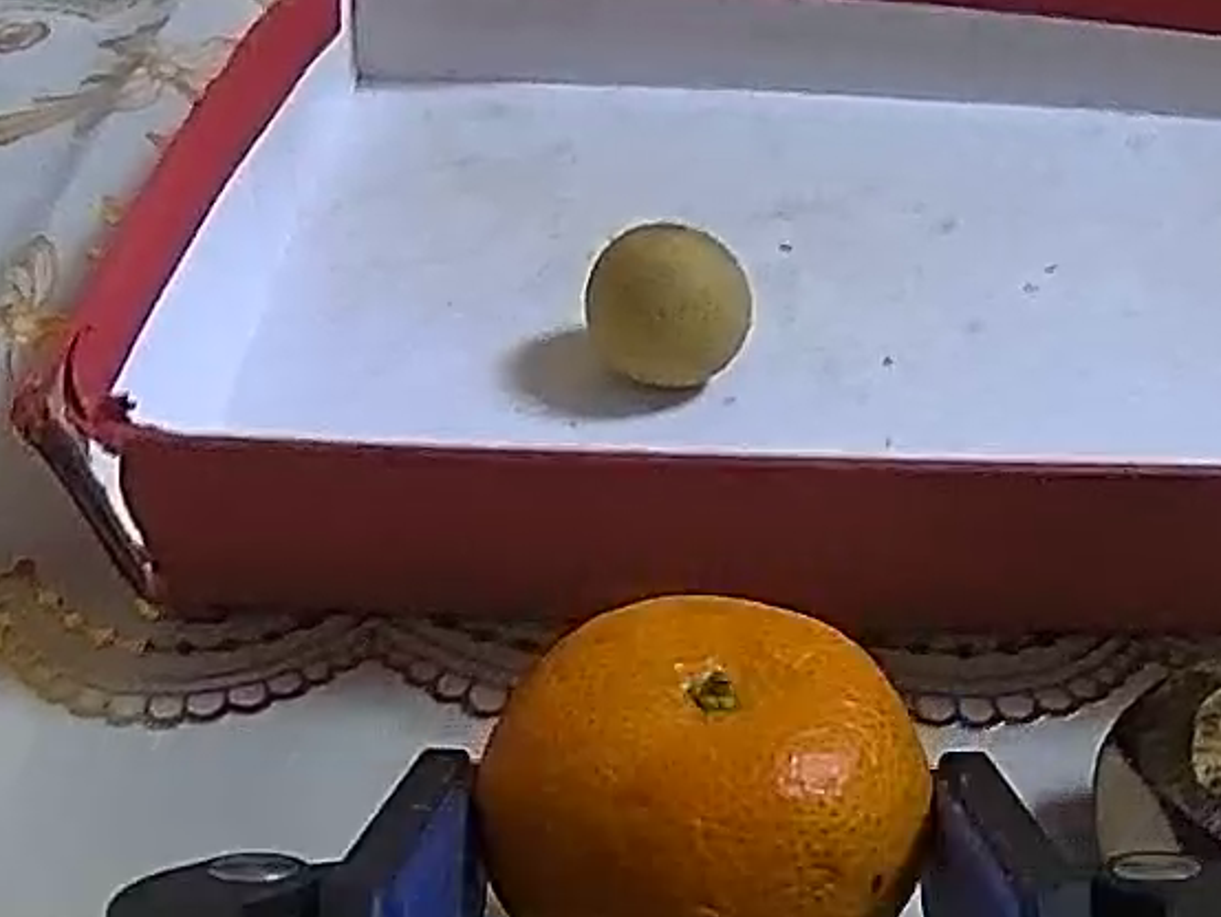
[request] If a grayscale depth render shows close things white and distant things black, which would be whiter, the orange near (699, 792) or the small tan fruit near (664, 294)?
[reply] the orange
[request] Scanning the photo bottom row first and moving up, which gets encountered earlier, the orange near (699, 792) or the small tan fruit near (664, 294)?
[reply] the orange
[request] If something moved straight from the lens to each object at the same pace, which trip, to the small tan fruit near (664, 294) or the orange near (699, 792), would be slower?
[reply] the small tan fruit
